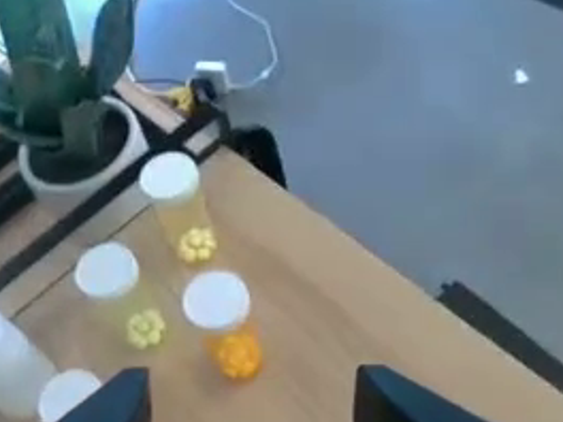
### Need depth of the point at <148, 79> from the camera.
197.3cm

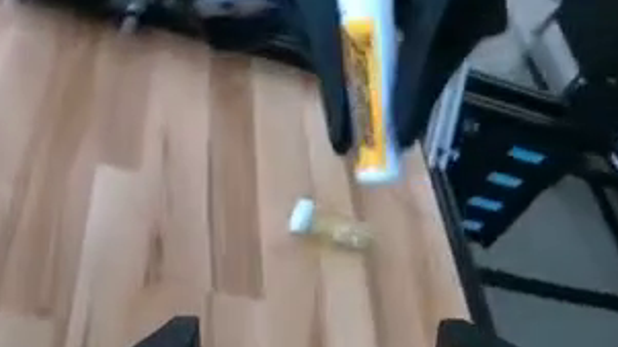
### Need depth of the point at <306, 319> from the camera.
47.8cm

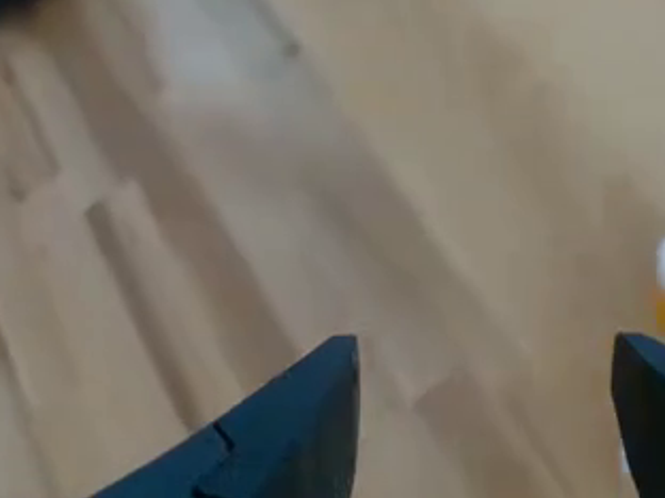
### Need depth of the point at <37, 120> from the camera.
57.0cm

